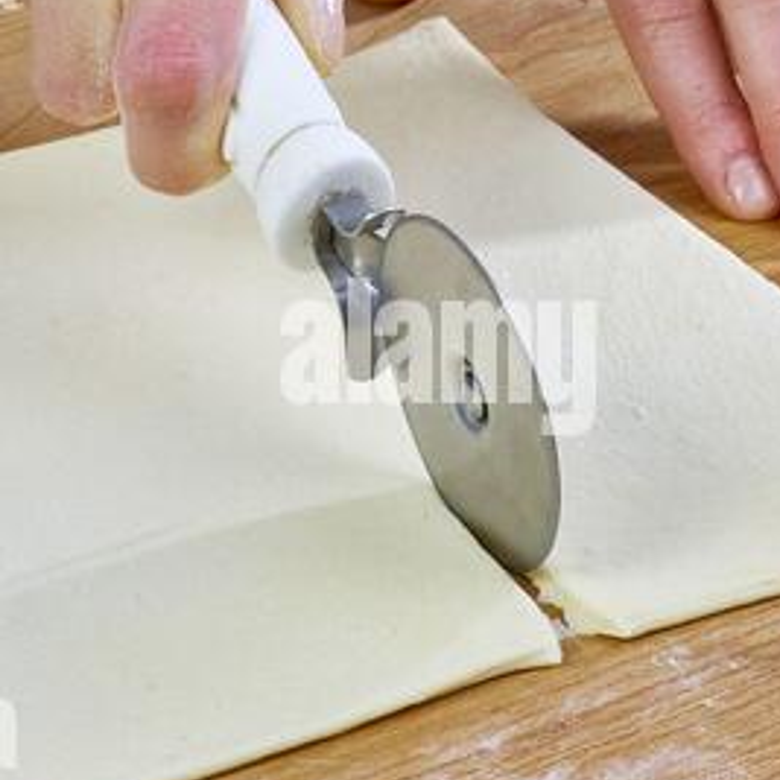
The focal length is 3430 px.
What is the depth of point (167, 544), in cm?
69.2
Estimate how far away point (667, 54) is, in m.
0.83
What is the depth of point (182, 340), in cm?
75.8
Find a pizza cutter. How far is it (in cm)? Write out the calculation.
Location: (390, 278)
Endpoints: (249, 10), (547, 553)
Apparent size = sqrt((547 - 249)^2 + (553 - 10)^2) = 619 px
True size ≈ 12.2 cm
Distance = focal length * true size / apparent size = 3430 * 12.2 / 619 = 67.6 cm
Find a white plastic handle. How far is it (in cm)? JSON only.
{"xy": [293, 138], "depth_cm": 66.7}
